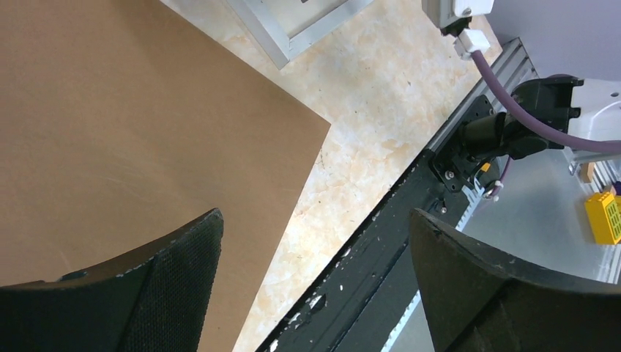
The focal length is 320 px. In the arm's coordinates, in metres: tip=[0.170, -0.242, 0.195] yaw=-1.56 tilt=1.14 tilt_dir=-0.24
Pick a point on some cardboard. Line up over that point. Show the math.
Cardboard: at (154, 135)
Spot straight below the gripper: (224, 228)
Offset right in the image ~ -0.069 m
Offset up in the image ~ 0.081 m
Image right, in the arm's axes = (cos(yaw), sin(yaw)) = (cos(-1.56), sin(-1.56)) = (0.011, -1.000)
Image up, in the arm's axes = (-sin(yaw), cos(yaw)) = (1.000, 0.011)
Move = offset right * image right + offset up * image up = -0.069 * (0.011, -1.000) + 0.081 * (1.000, 0.011) = (0.080, 0.070) m
Target = tip + move = (0.170, -0.242) + (0.080, 0.070) = (0.250, -0.172) m
Length of the move = sqrt(0.080**2 + 0.070**2) = 0.106 m
Lined up to begin with (within 0.02 m)? 0.106 >= 0.02, so no
